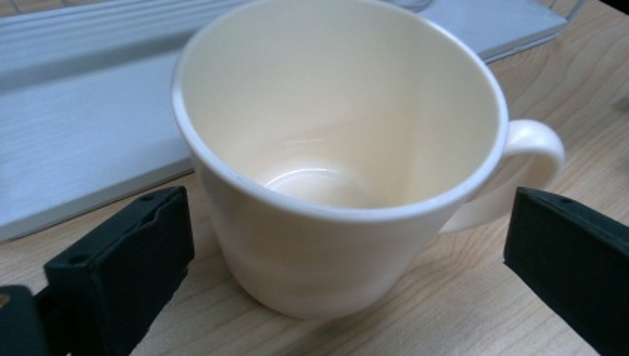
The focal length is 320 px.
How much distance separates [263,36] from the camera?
10.8 centimetres

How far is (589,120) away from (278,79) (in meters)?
0.224

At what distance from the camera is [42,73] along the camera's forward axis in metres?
0.176

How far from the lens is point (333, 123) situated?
0.480ft

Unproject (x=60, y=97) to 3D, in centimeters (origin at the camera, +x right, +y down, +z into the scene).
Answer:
(-13.4, -4.3, 16.8)

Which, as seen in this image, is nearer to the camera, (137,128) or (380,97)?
(380,97)

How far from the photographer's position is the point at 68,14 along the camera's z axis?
20.6cm

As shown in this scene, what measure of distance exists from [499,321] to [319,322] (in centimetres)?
7.9

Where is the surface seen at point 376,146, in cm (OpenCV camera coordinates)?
(2.7, -1.4, 14.5)

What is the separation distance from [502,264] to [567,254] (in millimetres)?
96

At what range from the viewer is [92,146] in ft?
0.504

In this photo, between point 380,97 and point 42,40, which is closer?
point 380,97

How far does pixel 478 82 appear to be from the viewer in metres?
0.093

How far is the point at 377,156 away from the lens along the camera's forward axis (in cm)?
14.8

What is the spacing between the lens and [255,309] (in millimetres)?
134

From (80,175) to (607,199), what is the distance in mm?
276

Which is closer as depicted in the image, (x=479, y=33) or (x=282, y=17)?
(x=282, y=17)
